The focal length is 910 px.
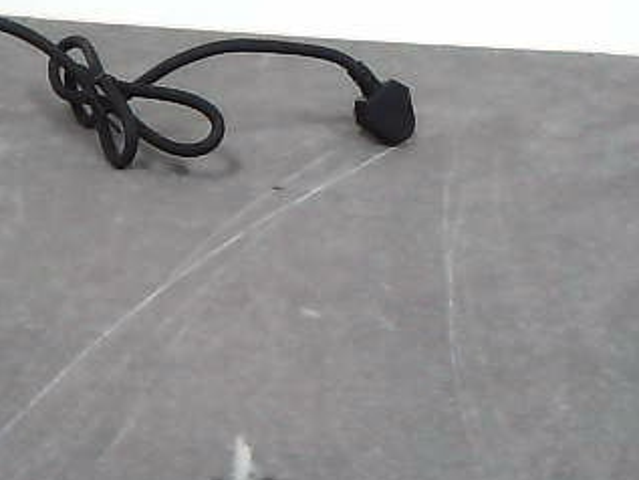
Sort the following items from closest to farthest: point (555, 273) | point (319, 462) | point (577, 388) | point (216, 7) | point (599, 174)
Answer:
point (319, 462) → point (577, 388) → point (555, 273) → point (599, 174) → point (216, 7)

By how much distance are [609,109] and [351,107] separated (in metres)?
0.18

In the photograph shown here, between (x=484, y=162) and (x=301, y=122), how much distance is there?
0.12 m

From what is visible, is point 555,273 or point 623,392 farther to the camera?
point 555,273

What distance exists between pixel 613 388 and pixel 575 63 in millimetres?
439

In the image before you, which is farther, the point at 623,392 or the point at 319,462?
the point at 623,392

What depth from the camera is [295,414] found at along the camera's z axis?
329 millimetres

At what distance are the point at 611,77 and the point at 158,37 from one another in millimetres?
345

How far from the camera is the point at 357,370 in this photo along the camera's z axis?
35.8cm

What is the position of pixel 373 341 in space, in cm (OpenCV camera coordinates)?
(2.3, 4.2, 37.7)

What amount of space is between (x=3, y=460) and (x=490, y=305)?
22.3 centimetres

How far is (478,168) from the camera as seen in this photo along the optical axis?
0.55 m

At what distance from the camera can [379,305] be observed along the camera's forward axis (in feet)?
1.32

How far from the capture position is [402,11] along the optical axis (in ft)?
2.42

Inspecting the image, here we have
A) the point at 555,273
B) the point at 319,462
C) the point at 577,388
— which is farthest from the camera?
the point at 555,273

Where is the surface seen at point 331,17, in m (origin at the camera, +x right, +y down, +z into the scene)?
(0.008, -0.173, 0.735)

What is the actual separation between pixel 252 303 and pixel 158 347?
53mm

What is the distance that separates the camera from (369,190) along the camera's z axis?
0.51 meters

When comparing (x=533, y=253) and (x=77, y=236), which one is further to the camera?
(x=533, y=253)

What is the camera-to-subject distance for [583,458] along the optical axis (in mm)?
326

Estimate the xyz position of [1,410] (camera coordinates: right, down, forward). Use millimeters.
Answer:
(-112, 60, 308)

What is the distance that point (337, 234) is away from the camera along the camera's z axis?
45.5 cm

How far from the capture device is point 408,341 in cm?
37.9
